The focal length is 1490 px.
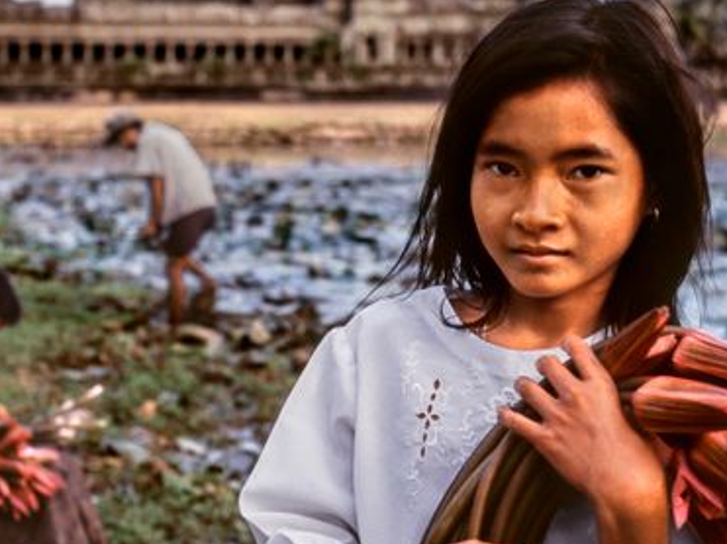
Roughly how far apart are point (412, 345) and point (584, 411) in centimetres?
31

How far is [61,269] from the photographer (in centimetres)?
1014

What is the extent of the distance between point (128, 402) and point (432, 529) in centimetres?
465

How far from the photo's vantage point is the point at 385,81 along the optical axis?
46.0 metres

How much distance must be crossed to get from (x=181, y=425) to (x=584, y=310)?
4.23m

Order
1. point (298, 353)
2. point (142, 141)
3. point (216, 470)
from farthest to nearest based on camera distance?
point (142, 141) → point (298, 353) → point (216, 470)

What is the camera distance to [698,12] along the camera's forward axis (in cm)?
5968

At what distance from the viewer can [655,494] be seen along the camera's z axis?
1373 mm

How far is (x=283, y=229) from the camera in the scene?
475 inches

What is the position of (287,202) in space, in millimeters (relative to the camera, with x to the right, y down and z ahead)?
(-796, -725, 15538)

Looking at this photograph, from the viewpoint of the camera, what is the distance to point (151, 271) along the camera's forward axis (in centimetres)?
1020

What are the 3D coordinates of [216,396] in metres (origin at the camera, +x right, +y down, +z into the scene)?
(-0.62, 0.52, 6.27)

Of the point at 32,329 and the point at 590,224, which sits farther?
the point at 32,329

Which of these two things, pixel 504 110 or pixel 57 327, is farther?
pixel 57 327

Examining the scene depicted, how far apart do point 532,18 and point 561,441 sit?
1.58 ft

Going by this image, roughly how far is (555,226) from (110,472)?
370cm

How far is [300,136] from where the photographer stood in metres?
29.5

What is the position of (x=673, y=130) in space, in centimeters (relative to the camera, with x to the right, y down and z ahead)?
(34, -15, 162)

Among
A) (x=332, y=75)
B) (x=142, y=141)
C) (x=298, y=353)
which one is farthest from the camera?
(x=332, y=75)

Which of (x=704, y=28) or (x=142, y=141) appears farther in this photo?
(x=704, y=28)

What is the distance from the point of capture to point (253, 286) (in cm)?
954

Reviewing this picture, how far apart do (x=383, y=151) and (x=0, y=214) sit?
44.7 ft

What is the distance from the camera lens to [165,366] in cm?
682
